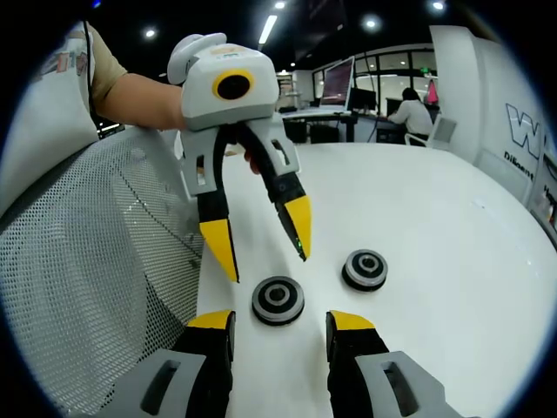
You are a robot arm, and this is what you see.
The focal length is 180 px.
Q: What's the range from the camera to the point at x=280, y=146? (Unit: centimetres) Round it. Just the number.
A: 14
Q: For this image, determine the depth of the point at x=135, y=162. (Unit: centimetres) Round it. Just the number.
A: 18
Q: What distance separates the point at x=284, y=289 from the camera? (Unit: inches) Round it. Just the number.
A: 6
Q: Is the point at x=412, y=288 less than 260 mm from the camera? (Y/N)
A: Y
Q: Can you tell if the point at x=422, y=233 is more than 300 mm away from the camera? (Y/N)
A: N
